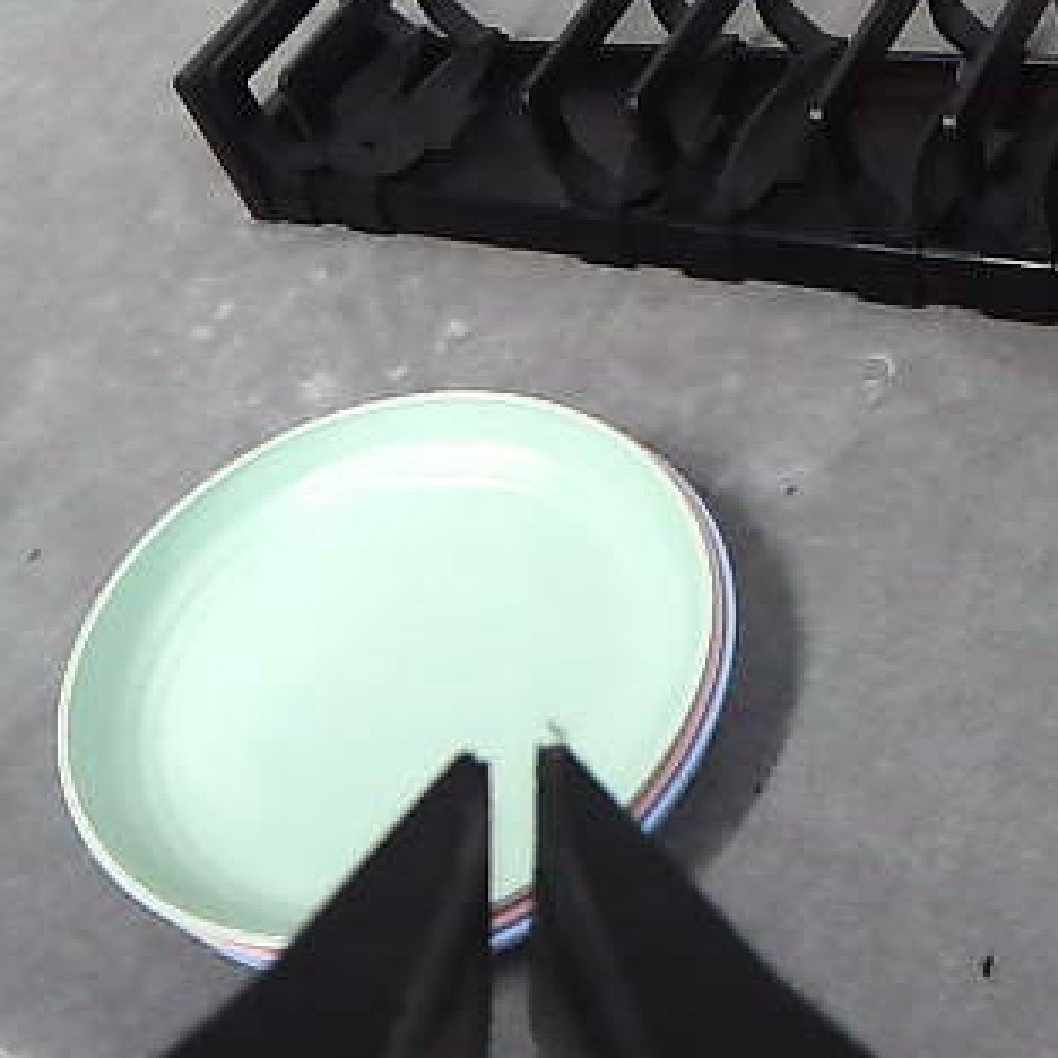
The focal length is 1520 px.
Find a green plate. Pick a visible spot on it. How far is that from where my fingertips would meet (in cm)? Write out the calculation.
Where the fingertips would meet: pixel (517, 803), depth ≈ 12.3 cm
Green plate: pixel (381, 642), depth ≈ 49.0 cm
Forward = object depth - fingertip depth = 49.0 - 12.3 = 36.7 cm
Right of the fingertips ≈ -4.1 cm
Down from the fingertips ≈ 3.7 cm
Straight-line distance = √(forward² + right² + down²) = √(36.7² + (-4.1)² + 3.7²) = 37.1 cm
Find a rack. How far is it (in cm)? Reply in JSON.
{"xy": [734, 123], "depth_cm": 59.0}
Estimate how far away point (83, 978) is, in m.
0.460
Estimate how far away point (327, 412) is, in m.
0.599
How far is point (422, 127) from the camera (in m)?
0.674
